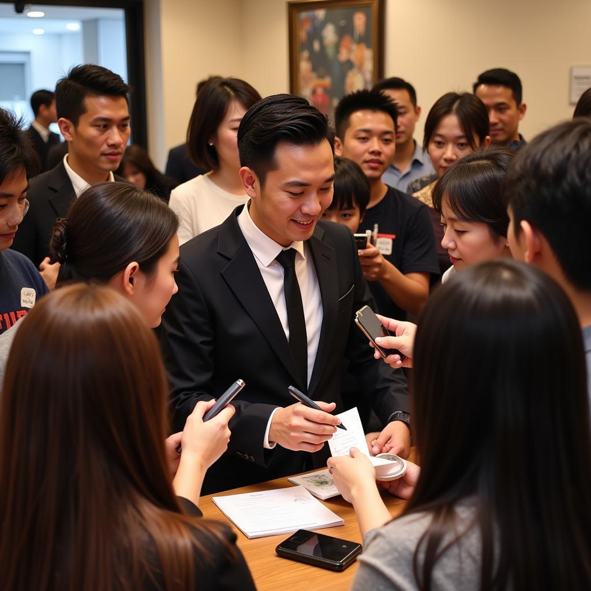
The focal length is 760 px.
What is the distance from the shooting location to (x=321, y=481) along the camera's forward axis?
2.10 meters

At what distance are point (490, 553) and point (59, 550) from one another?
61 cm

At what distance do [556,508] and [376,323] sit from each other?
3.92 feet

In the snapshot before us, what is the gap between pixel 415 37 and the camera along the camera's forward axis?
21.0 feet

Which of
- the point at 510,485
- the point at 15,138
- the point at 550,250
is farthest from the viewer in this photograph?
the point at 15,138

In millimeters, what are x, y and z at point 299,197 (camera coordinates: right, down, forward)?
(13, -298, 2312)

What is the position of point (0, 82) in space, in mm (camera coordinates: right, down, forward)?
(-3015, -2178, 7746)

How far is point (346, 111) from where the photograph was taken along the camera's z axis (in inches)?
161

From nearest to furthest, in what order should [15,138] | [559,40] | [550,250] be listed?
1. [550,250]
2. [15,138]
3. [559,40]

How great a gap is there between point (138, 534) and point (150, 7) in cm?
682

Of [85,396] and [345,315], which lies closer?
[85,396]

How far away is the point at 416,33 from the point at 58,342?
593 centimetres

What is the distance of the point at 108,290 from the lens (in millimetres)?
1195

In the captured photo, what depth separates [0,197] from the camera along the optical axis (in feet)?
7.59

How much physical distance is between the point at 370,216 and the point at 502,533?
8.75ft

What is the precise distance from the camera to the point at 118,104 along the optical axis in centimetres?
375

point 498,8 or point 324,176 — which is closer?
point 324,176

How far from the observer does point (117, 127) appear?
12.2 ft

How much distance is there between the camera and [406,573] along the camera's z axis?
3.51 feet

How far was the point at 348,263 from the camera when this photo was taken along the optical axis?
257 centimetres

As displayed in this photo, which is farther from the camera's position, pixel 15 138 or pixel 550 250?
pixel 15 138

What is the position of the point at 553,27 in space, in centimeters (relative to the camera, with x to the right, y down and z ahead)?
(196, -203, 576)

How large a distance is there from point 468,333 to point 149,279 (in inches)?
48.3
